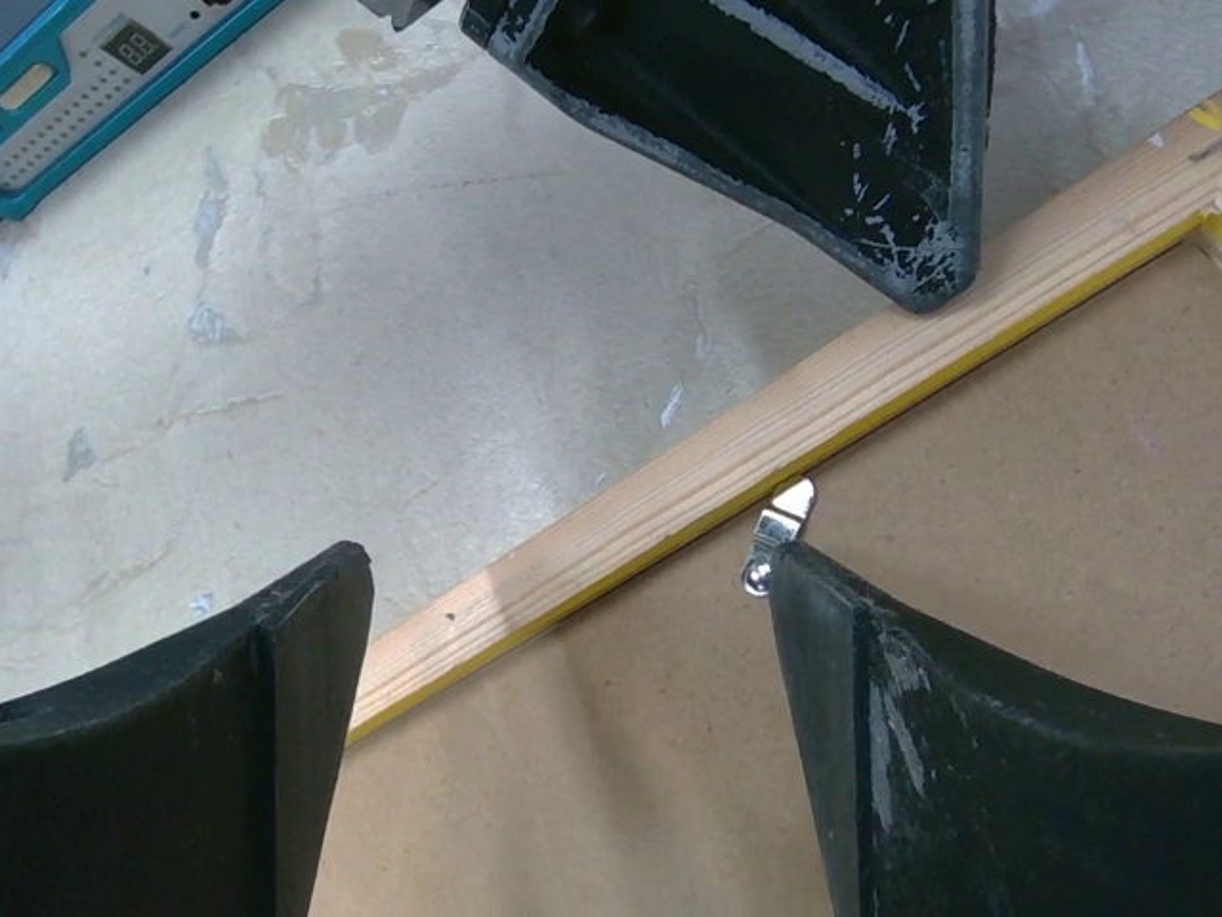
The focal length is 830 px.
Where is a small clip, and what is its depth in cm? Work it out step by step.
Position in the image: (785, 516)
Opposite edges: (745, 590), (803, 480)
Size in the image = √((803 - 745)² + (590 - 480)²) = 124 px
Actual size ≈ 2.3 cm
Depth = focal length × actual size / size in the image = 830 × 2.3 / 124 = 15.4 cm
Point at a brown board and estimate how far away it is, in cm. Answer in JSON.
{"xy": [1112, 505], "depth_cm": 13.2}
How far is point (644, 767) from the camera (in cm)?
16.2
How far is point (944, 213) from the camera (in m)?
0.122
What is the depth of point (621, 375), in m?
0.187
